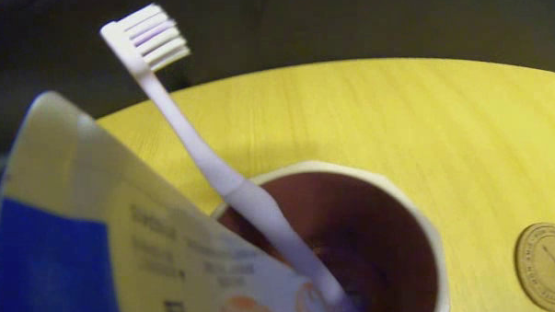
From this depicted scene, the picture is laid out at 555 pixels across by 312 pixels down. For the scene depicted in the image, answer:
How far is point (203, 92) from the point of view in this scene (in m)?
0.349

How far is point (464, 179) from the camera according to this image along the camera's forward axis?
0.210 metres

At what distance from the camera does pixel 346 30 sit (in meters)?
0.319

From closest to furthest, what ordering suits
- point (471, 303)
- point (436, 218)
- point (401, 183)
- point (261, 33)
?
1. point (471, 303)
2. point (436, 218)
3. point (401, 183)
4. point (261, 33)

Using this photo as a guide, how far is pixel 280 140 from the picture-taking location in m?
0.269

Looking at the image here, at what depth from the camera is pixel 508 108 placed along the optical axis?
271 mm

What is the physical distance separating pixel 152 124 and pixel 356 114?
0.739ft

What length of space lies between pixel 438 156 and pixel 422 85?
0.126 meters

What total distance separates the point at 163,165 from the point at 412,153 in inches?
9.00

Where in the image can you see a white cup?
(394, 261)

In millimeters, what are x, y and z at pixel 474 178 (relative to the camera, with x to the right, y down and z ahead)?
(164, 12, 210)

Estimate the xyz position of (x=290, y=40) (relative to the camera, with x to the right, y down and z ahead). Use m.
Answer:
(0.009, -0.159, 0.330)

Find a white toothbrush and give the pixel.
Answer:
(197, 153)

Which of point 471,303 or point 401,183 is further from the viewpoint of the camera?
point 401,183

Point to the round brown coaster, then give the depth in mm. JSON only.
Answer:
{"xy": [552, 267], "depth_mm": 139}

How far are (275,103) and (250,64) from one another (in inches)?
3.56

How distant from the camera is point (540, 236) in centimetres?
16.1

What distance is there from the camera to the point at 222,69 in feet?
1.176

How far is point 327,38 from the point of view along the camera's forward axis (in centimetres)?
32.9
